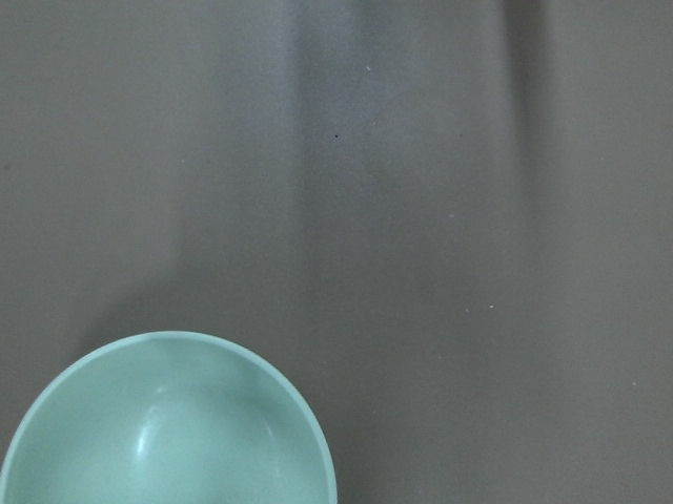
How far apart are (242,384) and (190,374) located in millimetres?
26

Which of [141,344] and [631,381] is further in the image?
[631,381]

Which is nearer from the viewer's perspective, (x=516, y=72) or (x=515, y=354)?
(x=515, y=354)

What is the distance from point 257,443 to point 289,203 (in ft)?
0.416

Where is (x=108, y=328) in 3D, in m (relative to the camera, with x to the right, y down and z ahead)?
(-0.122, 0.041, 0.259)

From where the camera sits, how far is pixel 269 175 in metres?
0.269

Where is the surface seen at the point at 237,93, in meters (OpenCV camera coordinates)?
(-0.057, -0.089, 0.275)

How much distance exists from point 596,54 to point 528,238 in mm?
116

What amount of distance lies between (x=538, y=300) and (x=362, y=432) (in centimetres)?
11.6

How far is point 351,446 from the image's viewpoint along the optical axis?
0.821 ft

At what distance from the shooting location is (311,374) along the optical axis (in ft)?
0.838

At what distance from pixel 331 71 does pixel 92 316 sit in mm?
188

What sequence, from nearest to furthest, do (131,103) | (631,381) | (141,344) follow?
1. (141,344)
2. (631,381)
3. (131,103)

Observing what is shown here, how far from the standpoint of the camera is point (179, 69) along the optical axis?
278 mm

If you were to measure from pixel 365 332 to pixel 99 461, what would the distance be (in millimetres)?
144

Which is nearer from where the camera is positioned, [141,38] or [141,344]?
[141,344]

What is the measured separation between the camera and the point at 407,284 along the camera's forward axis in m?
0.261

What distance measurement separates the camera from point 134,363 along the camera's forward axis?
21.7 centimetres

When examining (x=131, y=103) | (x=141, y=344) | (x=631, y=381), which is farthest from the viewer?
(x=131, y=103)

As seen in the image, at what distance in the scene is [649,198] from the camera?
266 millimetres

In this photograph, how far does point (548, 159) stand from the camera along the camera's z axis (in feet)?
0.884

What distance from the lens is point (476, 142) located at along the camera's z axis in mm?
271

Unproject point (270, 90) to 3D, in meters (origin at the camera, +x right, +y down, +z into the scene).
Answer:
(-0.038, -0.091, 0.276)
